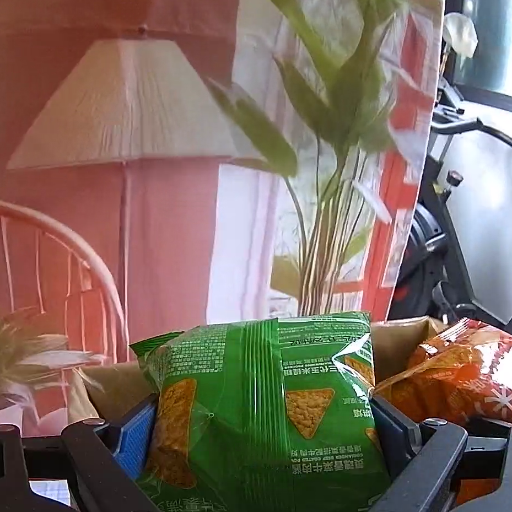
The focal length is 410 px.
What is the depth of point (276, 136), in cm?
45.4
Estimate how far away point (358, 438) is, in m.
0.113
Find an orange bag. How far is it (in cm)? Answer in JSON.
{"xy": [480, 378], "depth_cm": 16.9}
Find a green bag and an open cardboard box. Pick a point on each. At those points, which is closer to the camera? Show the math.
Green bag: at (265, 411), depth ~ 12.0 cm
Open cardboard box: at (111, 389), depth ~ 24.1 cm
Compare the depths: 12.0 < 24.1
Closer: green bag
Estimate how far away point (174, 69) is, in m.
0.344
